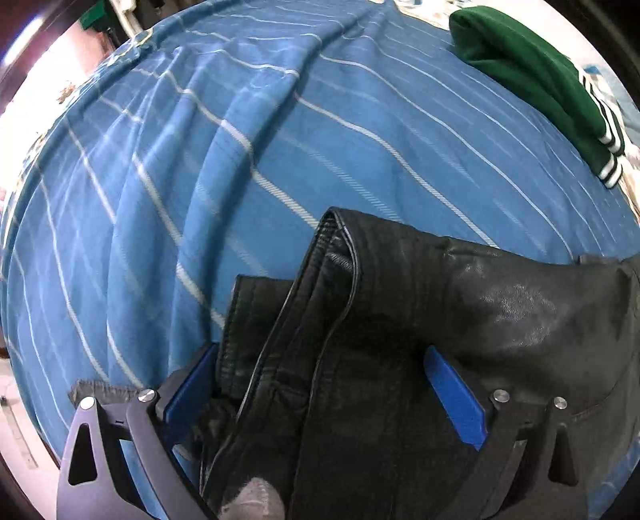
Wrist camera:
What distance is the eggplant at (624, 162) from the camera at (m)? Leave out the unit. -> No eggplant in this image.
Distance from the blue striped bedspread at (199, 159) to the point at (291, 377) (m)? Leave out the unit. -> 0.129
